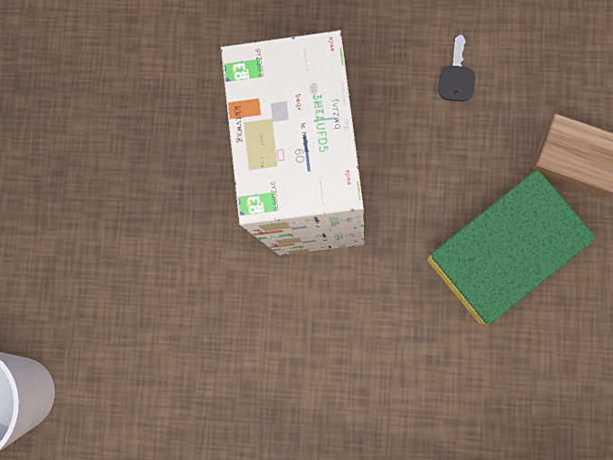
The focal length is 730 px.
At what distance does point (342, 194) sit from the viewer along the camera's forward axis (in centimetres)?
37.3

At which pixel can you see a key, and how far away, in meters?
(457, 77), 0.552 meters

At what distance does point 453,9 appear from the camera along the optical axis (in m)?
0.562

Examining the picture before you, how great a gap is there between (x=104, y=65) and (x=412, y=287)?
296mm

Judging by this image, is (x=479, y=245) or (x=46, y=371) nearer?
(x=479, y=245)

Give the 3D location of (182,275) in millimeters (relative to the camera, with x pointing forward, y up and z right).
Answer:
(553, -34, -93)

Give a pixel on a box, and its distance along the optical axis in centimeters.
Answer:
(294, 142), 37.8 centimeters

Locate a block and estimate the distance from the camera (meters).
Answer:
(581, 155), 0.517 meters

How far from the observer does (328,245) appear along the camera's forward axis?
20.66 inches

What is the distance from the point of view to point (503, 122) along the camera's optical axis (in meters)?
0.548

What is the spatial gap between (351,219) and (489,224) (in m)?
0.142

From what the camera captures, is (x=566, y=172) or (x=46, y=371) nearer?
(x=566, y=172)

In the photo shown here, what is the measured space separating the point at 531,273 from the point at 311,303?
0.519 ft

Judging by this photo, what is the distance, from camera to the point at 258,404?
21.12 inches

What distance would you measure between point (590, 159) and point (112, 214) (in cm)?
35.5

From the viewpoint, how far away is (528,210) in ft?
1.652

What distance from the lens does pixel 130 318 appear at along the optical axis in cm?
55.2

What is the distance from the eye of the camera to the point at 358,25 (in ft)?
1.858

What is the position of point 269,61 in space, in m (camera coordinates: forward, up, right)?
(0.385, 0.088, -0.019)

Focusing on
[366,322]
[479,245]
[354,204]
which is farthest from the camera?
[366,322]
